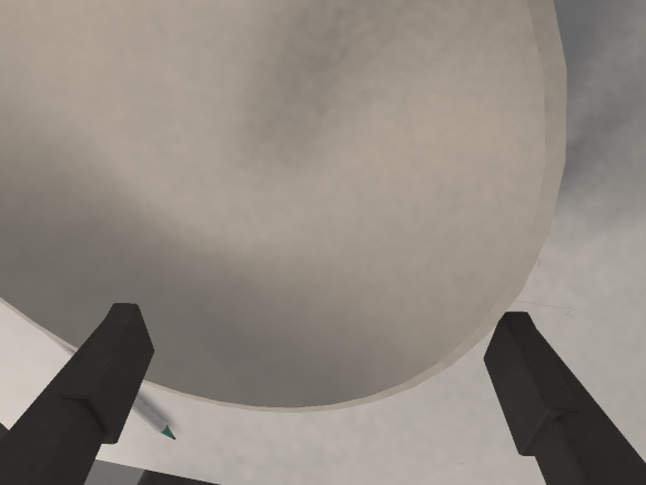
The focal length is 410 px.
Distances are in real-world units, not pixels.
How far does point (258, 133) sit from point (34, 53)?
0.067 meters

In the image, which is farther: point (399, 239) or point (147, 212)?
point (147, 212)

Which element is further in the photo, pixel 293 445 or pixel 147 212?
pixel 293 445

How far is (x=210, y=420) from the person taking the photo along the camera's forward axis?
246 millimetres

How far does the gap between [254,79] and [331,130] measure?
0.024 m

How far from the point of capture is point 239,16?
0.330 ft

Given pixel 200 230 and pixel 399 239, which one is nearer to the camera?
pixel 399 239

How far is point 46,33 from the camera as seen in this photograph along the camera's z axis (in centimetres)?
11.1

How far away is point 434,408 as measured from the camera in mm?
189

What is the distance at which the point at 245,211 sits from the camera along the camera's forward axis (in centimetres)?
13.7

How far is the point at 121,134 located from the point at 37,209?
43 mm

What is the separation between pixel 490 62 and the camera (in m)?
0.073

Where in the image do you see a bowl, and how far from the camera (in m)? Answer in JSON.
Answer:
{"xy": [261, 171], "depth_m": 0.126}

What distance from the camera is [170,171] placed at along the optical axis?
0.134 m

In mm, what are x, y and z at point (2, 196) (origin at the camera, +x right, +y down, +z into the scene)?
(-106, -15, 133)

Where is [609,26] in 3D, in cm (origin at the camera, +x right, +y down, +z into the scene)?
(6.2, -4.7, 9.0)

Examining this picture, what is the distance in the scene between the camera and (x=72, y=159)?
136 mm

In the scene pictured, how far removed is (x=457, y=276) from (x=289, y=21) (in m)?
0.075
